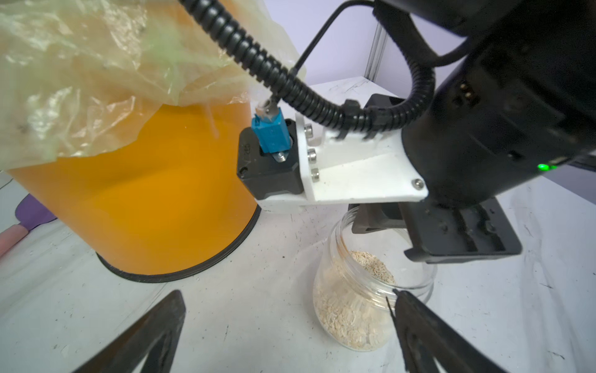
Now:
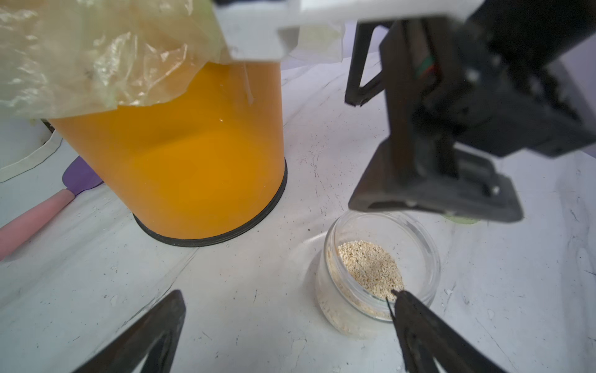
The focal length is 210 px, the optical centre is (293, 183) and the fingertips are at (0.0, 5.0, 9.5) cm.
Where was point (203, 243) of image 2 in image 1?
[171, 278]
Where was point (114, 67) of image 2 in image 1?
[53, 121]
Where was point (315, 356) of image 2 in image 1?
out of view
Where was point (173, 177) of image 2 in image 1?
[133, 213]
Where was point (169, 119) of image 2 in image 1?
[126, 158]
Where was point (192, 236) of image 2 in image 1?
[159, 271]
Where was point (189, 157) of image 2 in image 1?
[151, 193]
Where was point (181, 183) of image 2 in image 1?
[143, 219]
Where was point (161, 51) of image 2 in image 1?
[107, 103]
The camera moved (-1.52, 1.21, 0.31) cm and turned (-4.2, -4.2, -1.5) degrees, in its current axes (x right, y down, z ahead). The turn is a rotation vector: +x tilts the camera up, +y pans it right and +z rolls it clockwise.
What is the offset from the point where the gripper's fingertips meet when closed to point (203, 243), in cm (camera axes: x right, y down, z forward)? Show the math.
Same point in image 1: (171, 278)
Lens distortion: small
Corrected for the turn = (171, 278) rotated by (4.2, 4.2, 1.5) degrees = (192, 254)
Disparity in x = 192 − 203 = -11 px
Pixels from centre = 192 − 293 = -101 px
Depth = (focal length × move right − pixels from centre × move ahead) / disparity = (210 × (-1.52) − (-101) × 0.31) / (-11) = (-319.2 − (-31.31)) / (-11) = -287.89 / (-11) = 26.2 cm
Right of the camera ≈ -11.2 cm
Down from the camera ≈ 7.0 cm
From the fingertips = (right, down, depth) − fingertips = (-11.2, 7.0, 26.2) − (0.0, 5.0, 9.5) = (-11.2, 2.0, 16.7) cm
Is that point where the fingertips would close? no
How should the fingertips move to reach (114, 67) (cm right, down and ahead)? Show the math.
Same point in image 1: (53, 121)
Lens distortion: small, but non-square pixels can throw off triangulation
Depth by eye ≈ 8.5 cm
Right of the camera ≈ -7.3 cm
Down from the camera ≈ -4.4 cm
From the fingertips = (right, down, depth) − fingertips = (-7.3, -4.4, 8.5) − (0.0, 5.0, 9.5) = (-7.3, -9.4, -1.0) cm
Is that point where the fingertips would close? no
